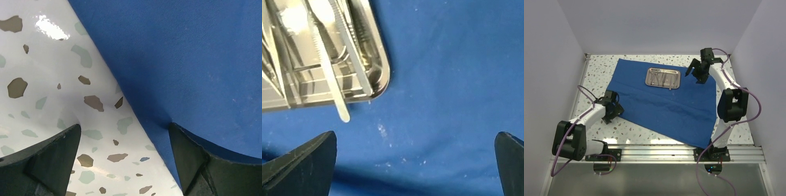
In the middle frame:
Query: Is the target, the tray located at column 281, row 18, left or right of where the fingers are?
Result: Left.
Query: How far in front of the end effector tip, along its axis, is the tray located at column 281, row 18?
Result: 15.1 centimeters.
